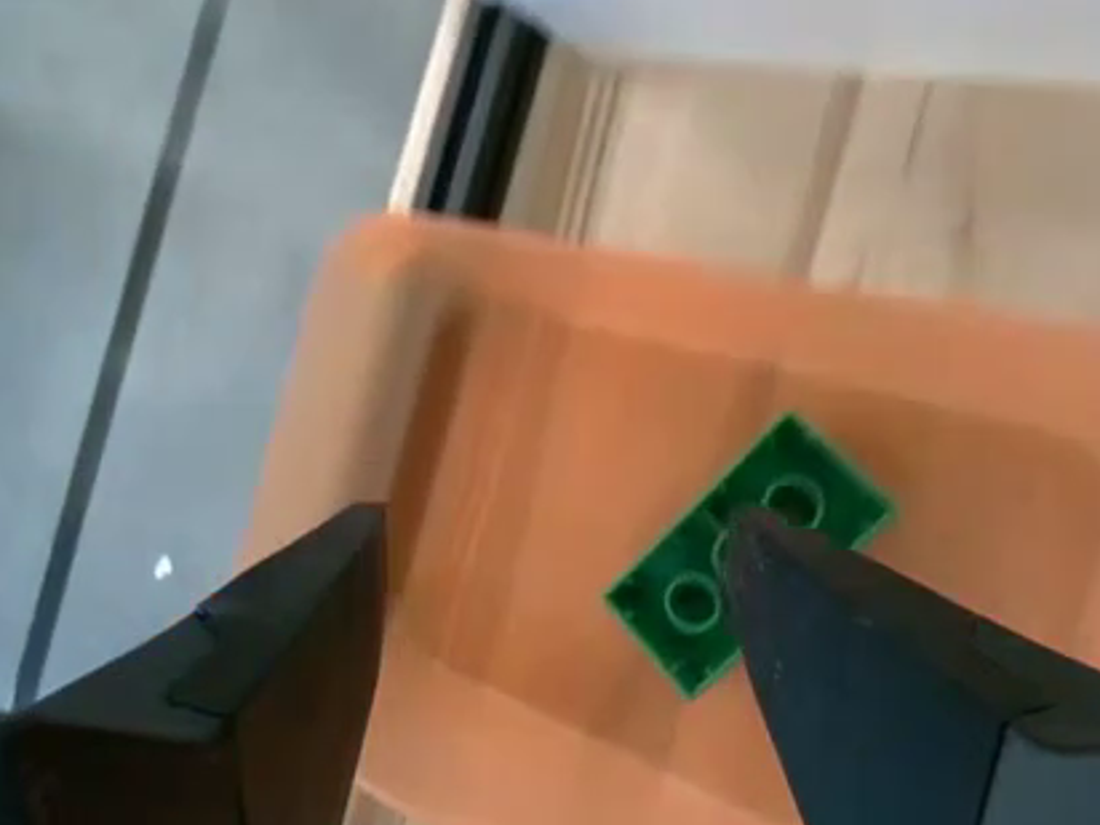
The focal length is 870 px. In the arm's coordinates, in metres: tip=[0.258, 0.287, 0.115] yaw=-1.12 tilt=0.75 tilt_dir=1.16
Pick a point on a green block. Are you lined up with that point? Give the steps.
Green block: pixel (794, 479)
Going straight down, the gripper lands at: (794, 558)
Offset right in the image ≈ 0.007 m
Offset up in the image ≈ 0.017 m
Image right, in the arm's axes = (cos(yaw), sin(yaw)) = (cos(-1.12), sin(-1.12)) = (0.436, -0.900)
Image up, in the arm's axes = (-sin(yaw), cos(yaw)) = (0.900, 0.436)
Move = offset right · image right + offset up · image up = 0.007 · (0.436, -0.900) + 0.017 · (0.900, 0.436) = (0.018, 0.001) m
Target = tip + move = (0.258, 0.287) + (0.018, 0.001) = (0.276, 0.288) m
Length of the move = √(0.018² + 0.001²) = 0.018 m
Lined up (within 0.02 m)? 0.018 < 0.02, so yes
